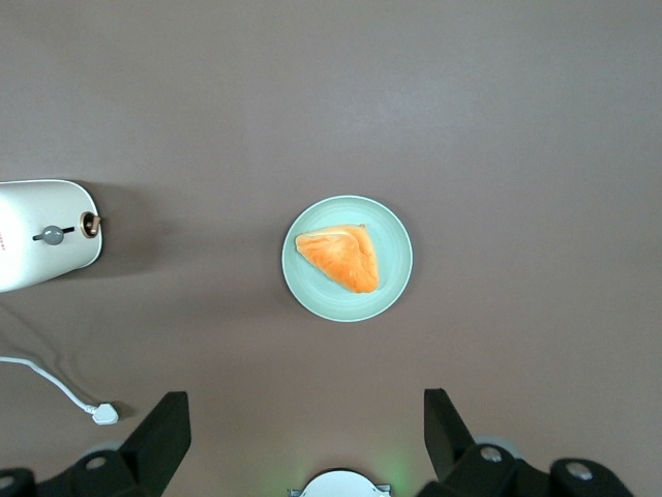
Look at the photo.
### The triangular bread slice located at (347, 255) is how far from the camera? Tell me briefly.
Close to 58.4 centimetres.

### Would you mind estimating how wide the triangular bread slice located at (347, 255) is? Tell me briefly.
Just about 10.3 centimetres.

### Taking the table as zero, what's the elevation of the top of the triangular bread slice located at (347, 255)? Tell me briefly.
Its top is 4.7 centimetres up.

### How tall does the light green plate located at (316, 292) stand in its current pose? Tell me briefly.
It's 1.5 centimetres tall.

